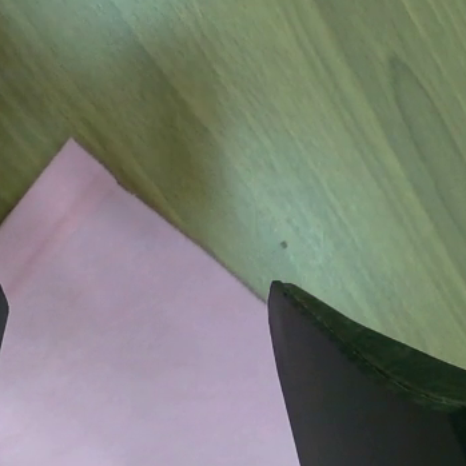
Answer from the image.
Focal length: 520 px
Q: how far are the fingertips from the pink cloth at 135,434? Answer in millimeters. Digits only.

104

